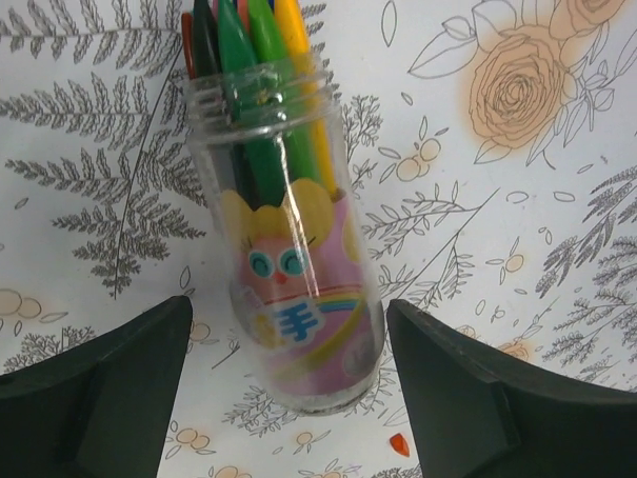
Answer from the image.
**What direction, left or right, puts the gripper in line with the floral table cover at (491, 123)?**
The answer is right.

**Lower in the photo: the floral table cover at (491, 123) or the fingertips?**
In the photo, the fingertips appear lower than the floral table cover at (491, 123).

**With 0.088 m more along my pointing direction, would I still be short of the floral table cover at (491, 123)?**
no

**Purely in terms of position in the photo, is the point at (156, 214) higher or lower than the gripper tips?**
The point at (156, 214) is higher in the photo.

